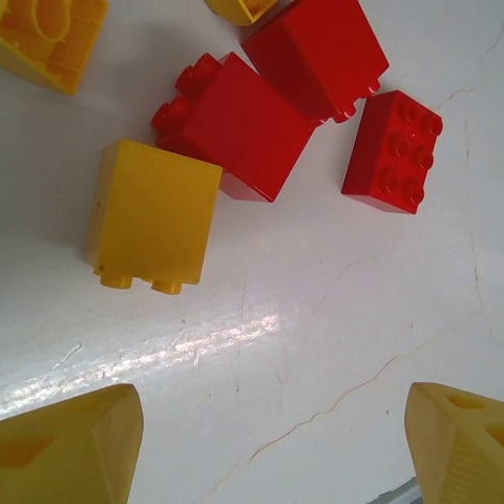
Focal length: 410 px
Prompt: From the camera's view, does putting your hand on the left side of the red lego at (399, 130) and pushing move the red lego at (399, 130) toward the yellow lego at (154, 194)?
Response: no

Prompt: Which has fewer pixel columns between it and the image's right edge: the red lego at (399, 130) or the yellow lego at (154, 194)?
Response: the red lego

